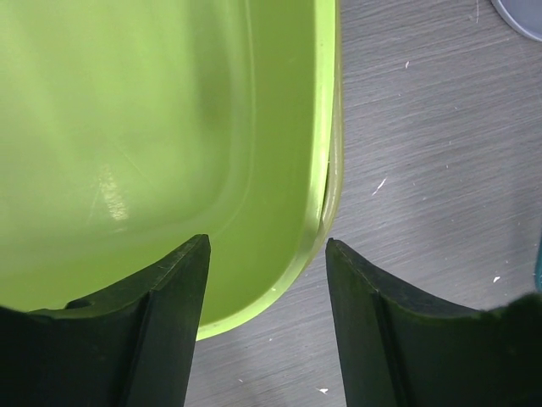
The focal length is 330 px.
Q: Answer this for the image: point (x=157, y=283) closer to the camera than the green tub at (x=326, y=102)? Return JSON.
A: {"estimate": true}
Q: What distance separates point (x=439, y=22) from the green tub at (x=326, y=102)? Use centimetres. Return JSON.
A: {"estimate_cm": 26.8}
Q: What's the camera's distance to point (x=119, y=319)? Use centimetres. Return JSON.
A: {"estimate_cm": 6.2}
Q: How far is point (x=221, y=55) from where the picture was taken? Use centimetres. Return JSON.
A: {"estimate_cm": 18.1}
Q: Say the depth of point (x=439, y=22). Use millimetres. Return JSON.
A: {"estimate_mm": 312}
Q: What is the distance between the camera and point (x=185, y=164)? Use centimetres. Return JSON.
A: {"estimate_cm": 20.4}
